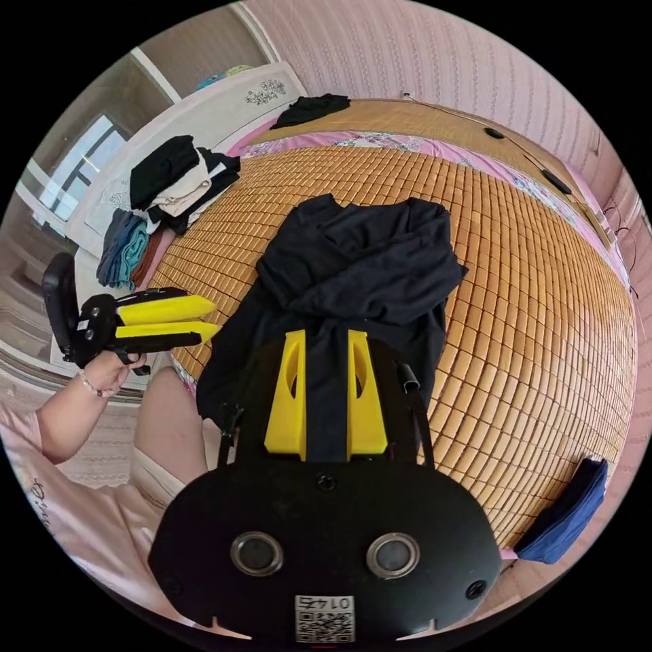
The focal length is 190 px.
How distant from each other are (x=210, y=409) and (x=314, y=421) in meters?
0.21

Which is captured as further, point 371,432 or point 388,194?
point 388,194

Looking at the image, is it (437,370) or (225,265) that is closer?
(437,370)

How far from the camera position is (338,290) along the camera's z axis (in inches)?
11.15

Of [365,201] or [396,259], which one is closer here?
[396,259]

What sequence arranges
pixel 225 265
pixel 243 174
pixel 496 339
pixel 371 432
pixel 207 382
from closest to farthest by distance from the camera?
pixel 371 432 < pixel 496 339 < pixel 207 382 < pixel 225 265 < pixel 243 174

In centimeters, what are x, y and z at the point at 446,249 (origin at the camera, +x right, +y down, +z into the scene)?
(19.9, -13.8, 26.1)

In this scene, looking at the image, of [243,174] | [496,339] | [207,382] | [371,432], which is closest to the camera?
[371,432]

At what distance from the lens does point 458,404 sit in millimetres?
213

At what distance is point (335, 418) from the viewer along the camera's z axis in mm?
247

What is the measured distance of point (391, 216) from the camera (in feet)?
1.05

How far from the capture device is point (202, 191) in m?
0.43

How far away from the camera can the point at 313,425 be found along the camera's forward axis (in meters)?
0.25

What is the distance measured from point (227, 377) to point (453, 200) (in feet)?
1.93

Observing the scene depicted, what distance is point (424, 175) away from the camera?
1.105ft

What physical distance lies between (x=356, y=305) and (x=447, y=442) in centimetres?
23.2

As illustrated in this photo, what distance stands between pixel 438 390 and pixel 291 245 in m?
0.34

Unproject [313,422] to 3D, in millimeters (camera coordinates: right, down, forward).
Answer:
(-18, 127, 253)

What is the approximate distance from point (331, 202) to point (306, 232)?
116 mm

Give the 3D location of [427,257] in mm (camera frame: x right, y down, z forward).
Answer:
(160, -120, 263)

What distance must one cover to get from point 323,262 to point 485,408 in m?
0.34

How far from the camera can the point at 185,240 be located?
0.52m

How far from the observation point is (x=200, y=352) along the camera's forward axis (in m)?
0.35
